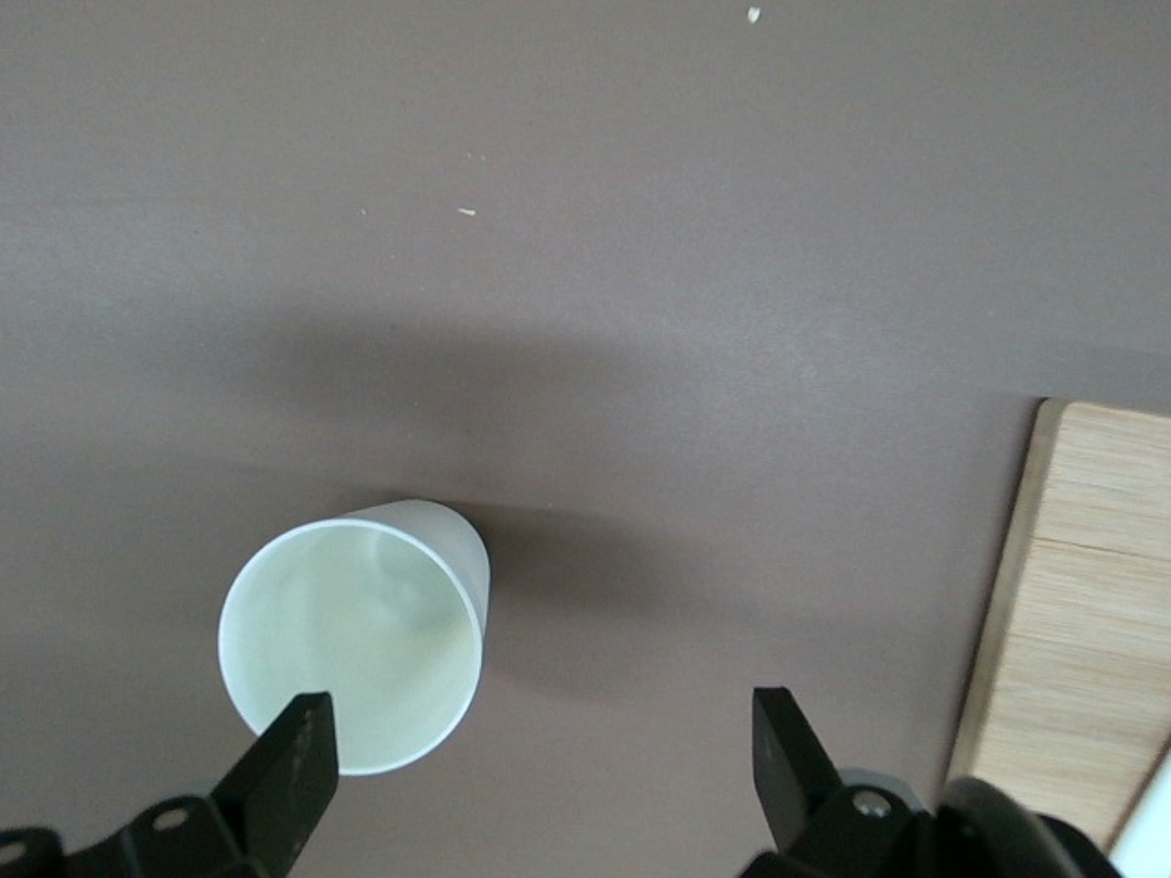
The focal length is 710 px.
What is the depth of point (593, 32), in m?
0.257
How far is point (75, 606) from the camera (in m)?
0.284
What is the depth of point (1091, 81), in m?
0.254
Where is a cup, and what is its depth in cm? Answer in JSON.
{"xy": [359, 608], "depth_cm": 27.3}
